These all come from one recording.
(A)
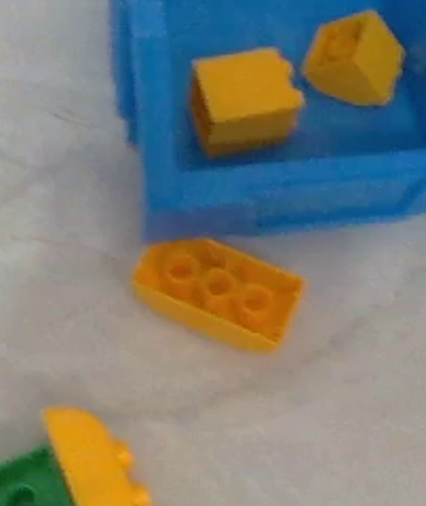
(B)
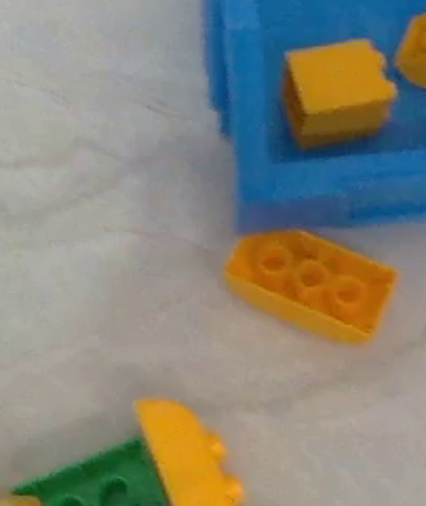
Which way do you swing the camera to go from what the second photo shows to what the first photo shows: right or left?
Right.

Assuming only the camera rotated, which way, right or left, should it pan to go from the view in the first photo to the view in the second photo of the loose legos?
Left.

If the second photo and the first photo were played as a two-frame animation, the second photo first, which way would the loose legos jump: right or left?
Left.

